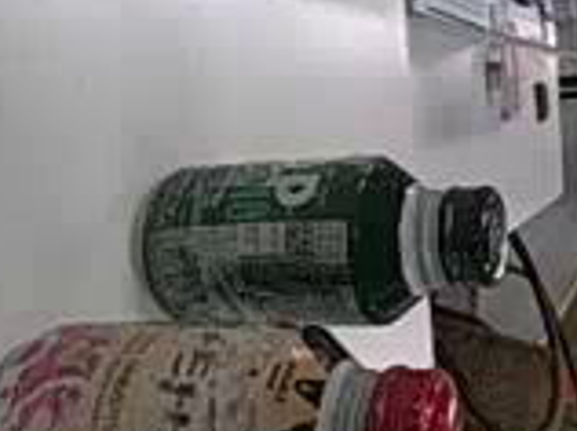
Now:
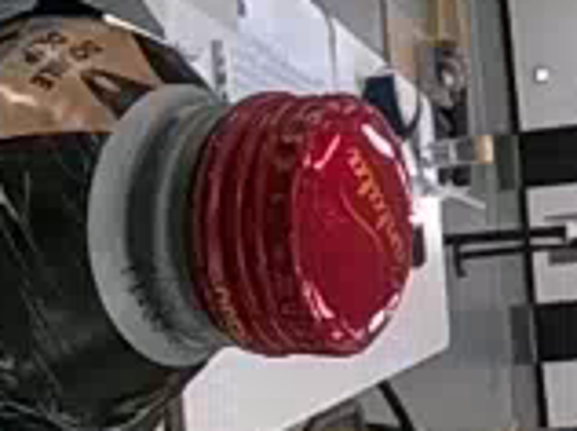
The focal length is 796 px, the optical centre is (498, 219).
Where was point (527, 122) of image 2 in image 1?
out of view
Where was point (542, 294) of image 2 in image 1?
out of view
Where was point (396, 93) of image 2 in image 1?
out of view
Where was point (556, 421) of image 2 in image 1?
out of view
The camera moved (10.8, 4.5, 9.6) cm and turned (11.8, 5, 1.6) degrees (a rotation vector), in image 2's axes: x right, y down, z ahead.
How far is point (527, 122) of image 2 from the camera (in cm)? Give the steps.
Match in image 1: out of view, so can't triangulate
Estimated depth ≈ 1019.9 cm
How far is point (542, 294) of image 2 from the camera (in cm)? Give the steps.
Match in image 1: out of view, so can't triangulate
Estimated depth ≈ 1024.7 cm
